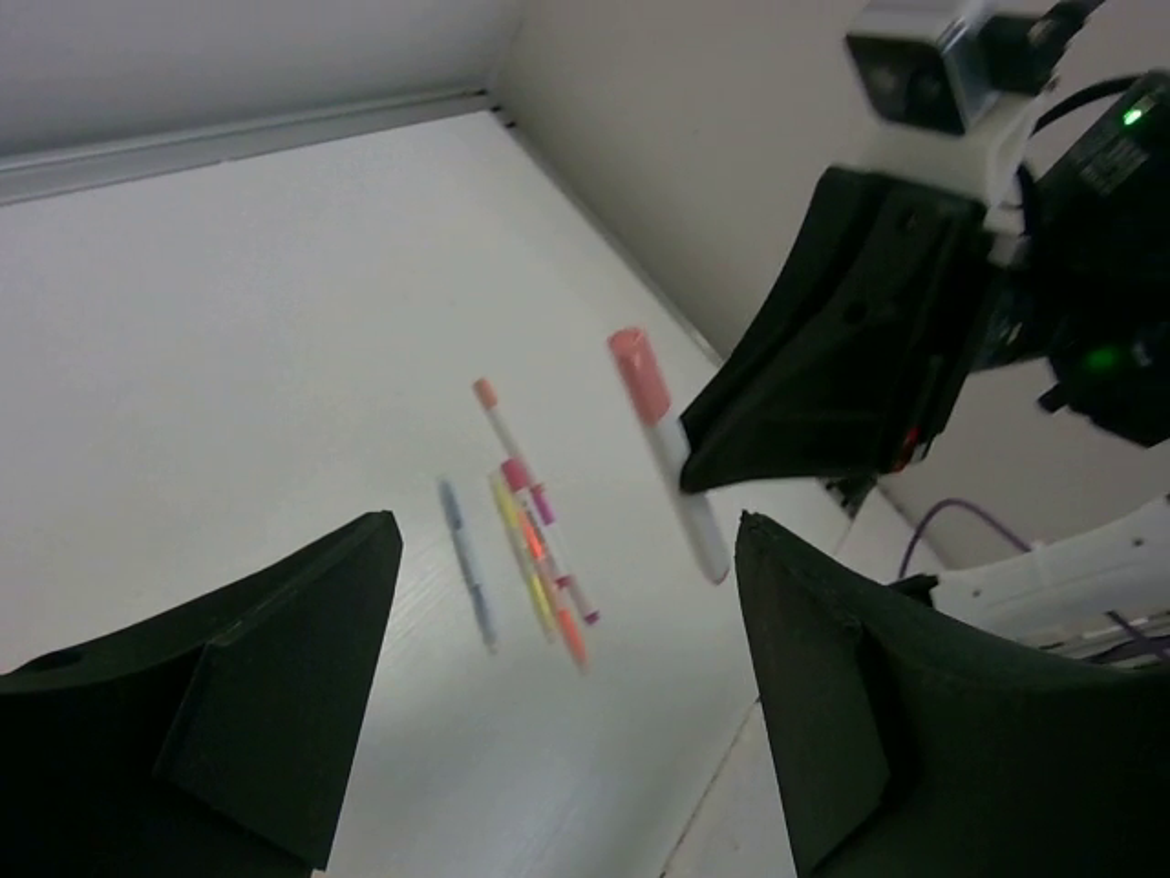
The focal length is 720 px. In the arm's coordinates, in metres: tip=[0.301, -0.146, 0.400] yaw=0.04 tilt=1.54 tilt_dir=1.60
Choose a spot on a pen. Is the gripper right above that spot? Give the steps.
Pen: pixel (631, 348)
Where the gripper would land: (261, 831)
Gap right in the image: about 0.027 m
Gap up in the image: about 0.075 m
Image right, in the arm's axes = (cos(yaw), sin(yaw)) = (cos(0.04), sin(0.04)) = (0.999, 0.040)
Image up, in the arm's axes = (-sin(yaw), cos(yaw)) = (-0.040, 0.999)
Move = gap right * image right + gap up * image up = 0.027 * (0.999, 0.040) + 0.075 * (-0.040, 0.999) = (0.024, 0.076) m
New position = tip + move = (0.301, -0.146) + (0.024, 0.076) = (0.325, -0.070) m
Length of the move = sqrt(0.024^2 + 0.076^2) = 0.080 m
Lined up (within 0.02 m)? 0.080 >= 0.02, so no
